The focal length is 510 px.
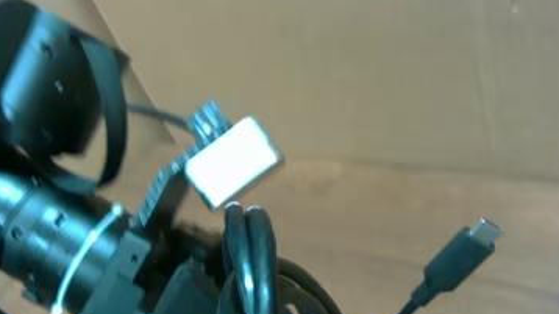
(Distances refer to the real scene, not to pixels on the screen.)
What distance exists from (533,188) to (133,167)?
0.78 m

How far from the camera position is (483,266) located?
21.60 inches

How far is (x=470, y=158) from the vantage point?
0.67m

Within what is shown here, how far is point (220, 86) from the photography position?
876 millimetres

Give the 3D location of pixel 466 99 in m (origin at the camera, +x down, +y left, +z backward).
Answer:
(-0.068, -0.222, -0.617)

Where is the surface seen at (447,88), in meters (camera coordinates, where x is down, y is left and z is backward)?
(-0.082, -0.201, -0.622)

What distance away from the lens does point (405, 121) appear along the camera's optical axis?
692 mm

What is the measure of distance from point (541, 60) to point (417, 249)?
244 mm

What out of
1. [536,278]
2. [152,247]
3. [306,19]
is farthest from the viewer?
[306,19]

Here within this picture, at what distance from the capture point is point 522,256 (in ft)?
1.77

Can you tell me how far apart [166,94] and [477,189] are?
60.5 cm

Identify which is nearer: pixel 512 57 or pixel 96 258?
pixel 96 258

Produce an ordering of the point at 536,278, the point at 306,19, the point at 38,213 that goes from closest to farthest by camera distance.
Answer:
1. the point at 38,213
2. the point at 536,278
3. the point at 306,19

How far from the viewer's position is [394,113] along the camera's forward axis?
69.5 centimetres

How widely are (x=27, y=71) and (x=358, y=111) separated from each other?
0.56m

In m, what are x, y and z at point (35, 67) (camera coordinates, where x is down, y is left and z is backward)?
(-0.039, 0.108, -0.224)

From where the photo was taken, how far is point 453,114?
64.0 centimetres

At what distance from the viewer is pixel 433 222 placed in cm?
62.7

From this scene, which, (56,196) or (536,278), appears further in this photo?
(536,278)

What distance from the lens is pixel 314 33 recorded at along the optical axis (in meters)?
0.69

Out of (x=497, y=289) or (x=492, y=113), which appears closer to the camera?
(x=497, y=289)

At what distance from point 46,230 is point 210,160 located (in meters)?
0.08

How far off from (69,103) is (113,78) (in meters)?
0.02
